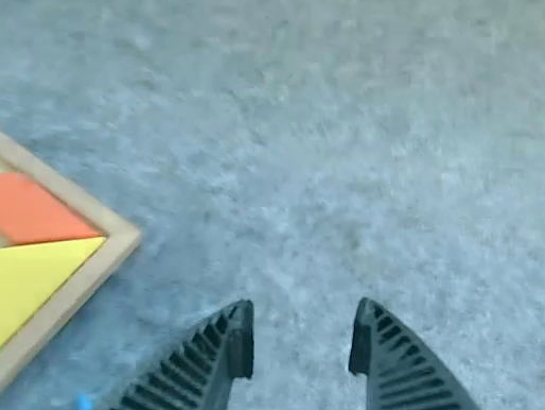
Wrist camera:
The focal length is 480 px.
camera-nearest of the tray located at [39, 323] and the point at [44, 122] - the tray located at [39, 323]
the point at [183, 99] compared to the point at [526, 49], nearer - the point at [183, 99]
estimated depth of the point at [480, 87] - 11.2 inches
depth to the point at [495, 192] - 9.9 inches
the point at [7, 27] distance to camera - 10.5 inches
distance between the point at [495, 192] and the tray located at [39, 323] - 8.9 inches
